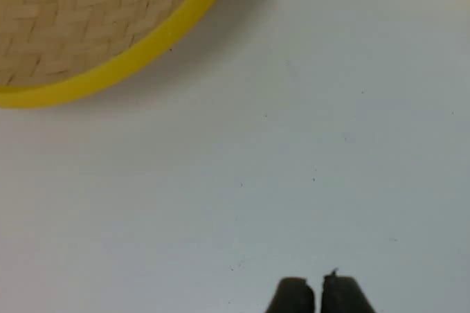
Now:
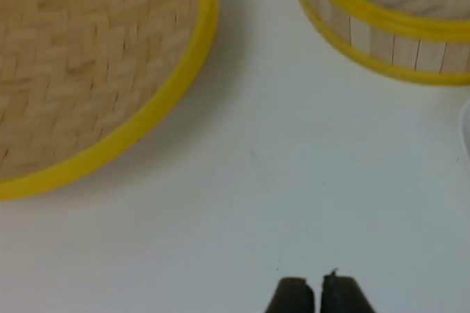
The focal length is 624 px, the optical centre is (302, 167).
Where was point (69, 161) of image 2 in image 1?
[102, 66]
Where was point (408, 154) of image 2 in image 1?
[452, 63]
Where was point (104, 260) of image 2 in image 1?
[141, 171]
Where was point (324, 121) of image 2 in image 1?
[364, 30]
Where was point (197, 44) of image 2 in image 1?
out of view
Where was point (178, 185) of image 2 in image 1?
[212, 97]
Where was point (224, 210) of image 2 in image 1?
[260, 122]
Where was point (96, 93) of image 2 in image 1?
[127, 0]
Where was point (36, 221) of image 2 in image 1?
[71, 133]
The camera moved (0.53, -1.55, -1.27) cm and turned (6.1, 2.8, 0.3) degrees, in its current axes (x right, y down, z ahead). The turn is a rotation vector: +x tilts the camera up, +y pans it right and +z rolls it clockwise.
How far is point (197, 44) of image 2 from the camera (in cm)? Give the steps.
Same point in image 1: out of view, so can't triangulate
Depth ~ 40.4 cm
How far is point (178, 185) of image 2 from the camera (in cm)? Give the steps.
Same point in image 1: (212, 97)
Lens distortion: small
With the camera's turn undone = (212, 97) rotated by (-6.1, -2.8, -0.3) degrees = (181, 164)
Shift in y = 164 - 185 = -21 px
Pixels from centre = 164 - 167 = -3 px
Depth = (focal length * move down - pixels from centre * move ahead) / shift = (624 * (-1.55) - (-3) * (-1.27)) / (-21) = (-967.2 - 3.81) / (-21) = -971.01 / (-21) = 46.2 cm
